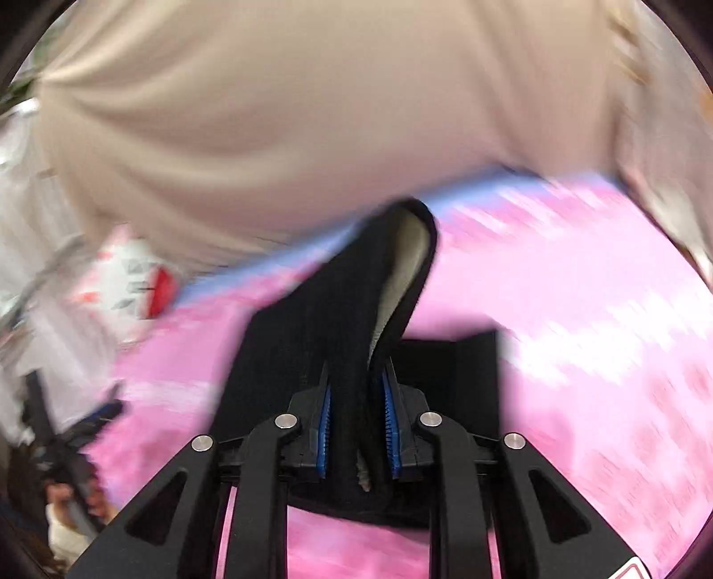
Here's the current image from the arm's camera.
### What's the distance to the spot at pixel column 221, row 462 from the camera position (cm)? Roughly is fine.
6 cm

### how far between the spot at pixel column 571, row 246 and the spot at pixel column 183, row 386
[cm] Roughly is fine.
64 cm

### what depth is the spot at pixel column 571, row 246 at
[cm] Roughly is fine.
27 cm

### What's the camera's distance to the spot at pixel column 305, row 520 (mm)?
178 mm

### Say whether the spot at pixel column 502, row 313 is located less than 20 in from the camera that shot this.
Yep

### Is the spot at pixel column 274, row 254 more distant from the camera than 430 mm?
Yep

